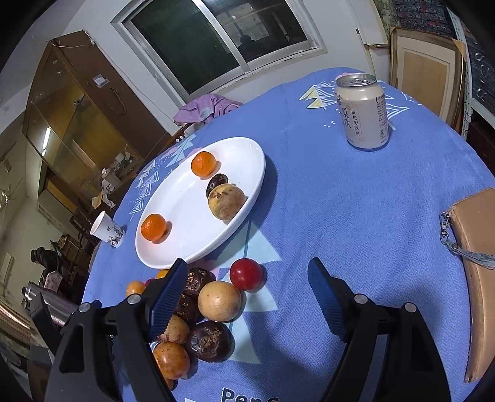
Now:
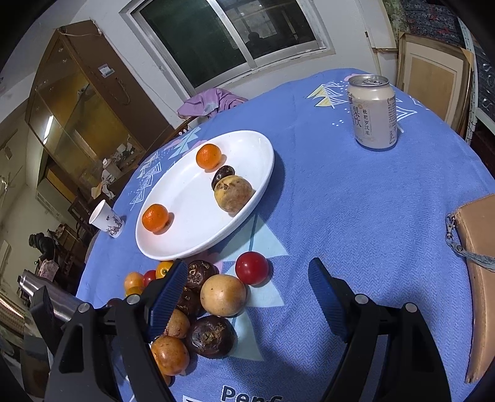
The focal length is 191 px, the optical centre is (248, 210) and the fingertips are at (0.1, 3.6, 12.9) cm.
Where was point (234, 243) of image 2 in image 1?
[229, 250]
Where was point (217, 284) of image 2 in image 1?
[212, 291]
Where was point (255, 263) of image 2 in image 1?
[248, 270]
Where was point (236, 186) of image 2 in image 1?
[228, 194]
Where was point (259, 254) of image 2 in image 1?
[252, 261]
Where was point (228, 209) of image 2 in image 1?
[221, 217]
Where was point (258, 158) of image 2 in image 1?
[251, 165]
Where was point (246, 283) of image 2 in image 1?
[241, 289]
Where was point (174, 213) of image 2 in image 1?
[172, 222]
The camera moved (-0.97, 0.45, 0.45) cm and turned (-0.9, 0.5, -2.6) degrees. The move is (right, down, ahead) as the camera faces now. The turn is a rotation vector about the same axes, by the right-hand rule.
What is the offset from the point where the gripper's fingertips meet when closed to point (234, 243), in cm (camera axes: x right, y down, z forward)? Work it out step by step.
Same point in image 1: (229, 250)
Lens distortion: small
With the camera's turn undone = (229, 250) rotated by (0.9, -0.5, 2.6) degrees = (226, 246)
Parallax in x = 226 − 234 = -8 px, too small to triangulate
Depth by eye ≈ 21.9 cm
Right of the camera = (x − centre x) × depth ÷ focal length = (234 − 248) × 21.9 ÷ 191 = -1.6 cm
Down from the camera = (y − centre y) × depth ÷ focal length = (243 − 210) × 21.9 ÷ 191 = 3.8 cm
Offset = (right, down, depth) − fingertips = (-1.6, 3.8, 21.9) − (0.1, 3.6, 12.9) = (-1.7, 0.2, 9.0) cm
Between the fingers? no
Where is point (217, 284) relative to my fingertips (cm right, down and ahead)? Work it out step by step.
Same point in image 1: (212, 291)
Lens distortion: small
With the camera's turn undone = (212, 291) rotated by (0.9, -0.5, 2.6) degrees = (207, 286)
Parallax in x = 207 − 217 = -10 px
Pixels from centre = 207 − 248 = -41 px
Depth = (focal length × move right − pixels from centre × move ahead) ÷ parallax = (191 × (-0.97) − (-41) × 0.45) ÷ (-10) = (-185.27 − (-18.45)) ÷ (-10) = -166.82 ÷ (-10) = 16.7 cm
Right of the camera ≈ -3.0 cm
Down from the camera ≈ 6.9 cm
Offset = (right, down, depth) − fingertips = (-3.0, 6.9, 16.7) − (0.1, 3.6, 12.9) = (-3.1, 3.3, 3.8) cm
Between the fingers? no
